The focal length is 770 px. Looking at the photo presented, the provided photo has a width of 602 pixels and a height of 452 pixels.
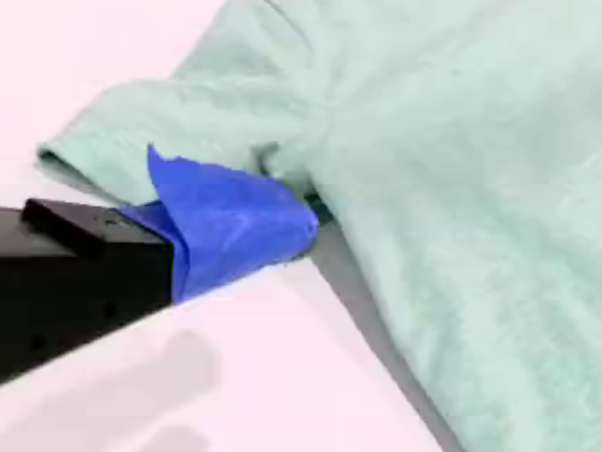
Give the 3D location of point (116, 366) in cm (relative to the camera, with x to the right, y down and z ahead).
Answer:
(-3.3, 2.8, 14.9)

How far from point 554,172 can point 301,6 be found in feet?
0.346

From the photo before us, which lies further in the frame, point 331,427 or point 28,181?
point 28,181

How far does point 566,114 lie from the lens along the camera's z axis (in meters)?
0.203

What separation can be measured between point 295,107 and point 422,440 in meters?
0.106

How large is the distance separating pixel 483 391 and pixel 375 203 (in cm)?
5.6

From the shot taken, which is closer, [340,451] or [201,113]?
[340,451]

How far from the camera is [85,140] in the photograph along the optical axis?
192mm

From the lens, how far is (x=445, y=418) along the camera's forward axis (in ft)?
0.444

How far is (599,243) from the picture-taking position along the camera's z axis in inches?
6.47

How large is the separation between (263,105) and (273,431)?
4.01 inches

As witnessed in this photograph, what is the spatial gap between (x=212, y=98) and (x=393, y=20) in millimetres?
71

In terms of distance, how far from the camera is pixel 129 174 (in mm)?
186

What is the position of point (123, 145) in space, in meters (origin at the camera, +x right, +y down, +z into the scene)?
(-0.041, -0.021, 0.192)

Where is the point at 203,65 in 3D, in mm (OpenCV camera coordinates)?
(-27, -49, 222)

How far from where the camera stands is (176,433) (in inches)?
5.39

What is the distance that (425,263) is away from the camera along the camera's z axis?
0.160 meters

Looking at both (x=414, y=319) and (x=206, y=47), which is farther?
(x=206, y=47)

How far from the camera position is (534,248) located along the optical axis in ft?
0.537

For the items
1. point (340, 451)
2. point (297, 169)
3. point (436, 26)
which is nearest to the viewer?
point (340, 451)

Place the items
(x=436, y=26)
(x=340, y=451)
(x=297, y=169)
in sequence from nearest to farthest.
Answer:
(x=340, y=451) < (x=297, y=169) < (x=436, y=26)

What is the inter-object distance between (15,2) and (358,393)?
0.181 meters

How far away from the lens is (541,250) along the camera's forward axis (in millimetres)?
163
